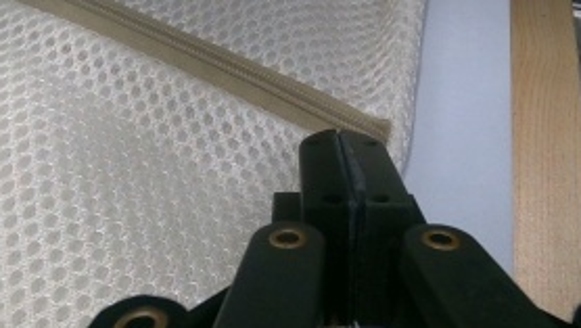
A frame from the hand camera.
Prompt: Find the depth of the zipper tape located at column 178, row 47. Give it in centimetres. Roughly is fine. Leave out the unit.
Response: 13

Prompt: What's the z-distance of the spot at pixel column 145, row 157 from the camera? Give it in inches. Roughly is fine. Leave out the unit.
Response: 4

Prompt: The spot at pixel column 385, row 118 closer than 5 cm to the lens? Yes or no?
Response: no

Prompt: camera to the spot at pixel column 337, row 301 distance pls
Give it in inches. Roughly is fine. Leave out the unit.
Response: 3

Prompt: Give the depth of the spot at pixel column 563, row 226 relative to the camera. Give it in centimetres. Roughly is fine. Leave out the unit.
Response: 13

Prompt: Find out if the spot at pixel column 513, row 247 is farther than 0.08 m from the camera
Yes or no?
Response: yes

